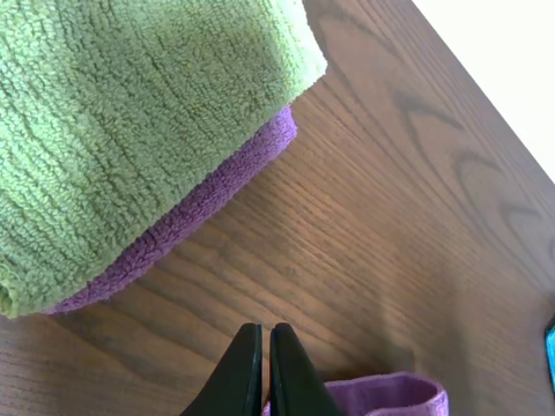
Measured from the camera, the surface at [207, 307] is 0.20 meters away.
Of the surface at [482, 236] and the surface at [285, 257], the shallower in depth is the surface at [285, 257].
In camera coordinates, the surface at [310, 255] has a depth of 0.24 meters.
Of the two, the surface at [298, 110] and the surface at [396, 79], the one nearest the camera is the surface at [298, 110].
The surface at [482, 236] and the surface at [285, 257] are 0.25 meters apart.
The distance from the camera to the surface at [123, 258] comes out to 0.13 meters.
